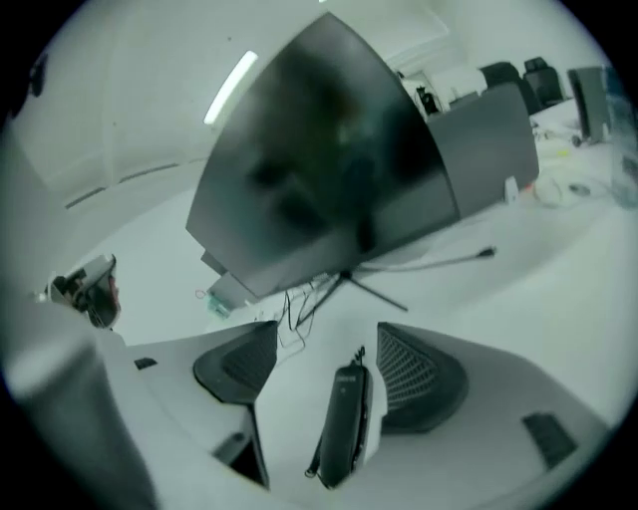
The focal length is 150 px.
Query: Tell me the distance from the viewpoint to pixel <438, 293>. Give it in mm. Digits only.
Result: 245
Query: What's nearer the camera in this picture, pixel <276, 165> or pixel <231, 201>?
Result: pixel <276, 165>
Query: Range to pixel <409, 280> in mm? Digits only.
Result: 310
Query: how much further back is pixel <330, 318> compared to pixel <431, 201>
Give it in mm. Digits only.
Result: 185
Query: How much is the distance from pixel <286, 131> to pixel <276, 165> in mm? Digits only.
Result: 56
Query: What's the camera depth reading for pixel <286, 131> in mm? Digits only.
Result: 185
